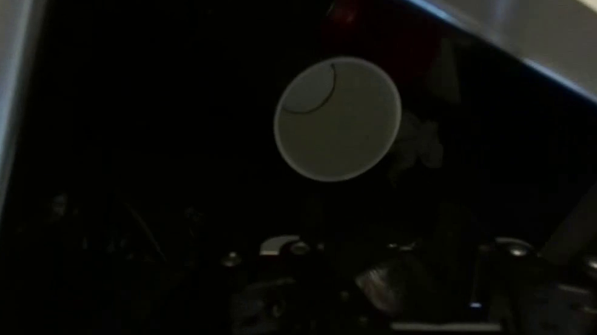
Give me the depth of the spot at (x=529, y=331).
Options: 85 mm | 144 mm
85 mm

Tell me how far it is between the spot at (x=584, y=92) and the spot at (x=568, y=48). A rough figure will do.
17 mm

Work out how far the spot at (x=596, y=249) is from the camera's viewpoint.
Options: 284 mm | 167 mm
167 mm

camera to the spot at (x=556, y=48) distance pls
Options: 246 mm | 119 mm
119 mm

